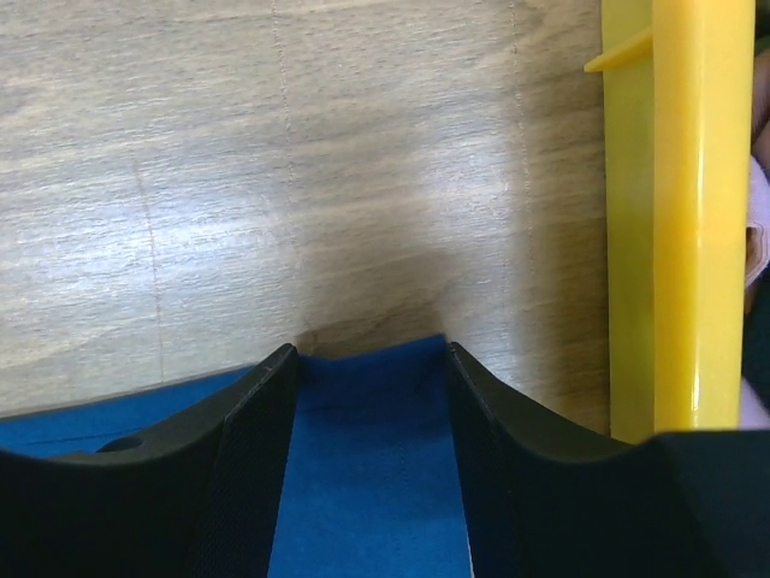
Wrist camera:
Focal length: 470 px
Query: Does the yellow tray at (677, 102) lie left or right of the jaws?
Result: Right.
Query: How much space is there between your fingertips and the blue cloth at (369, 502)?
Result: 5.7 cm.
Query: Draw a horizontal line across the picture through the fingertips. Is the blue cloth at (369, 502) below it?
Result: Yes.
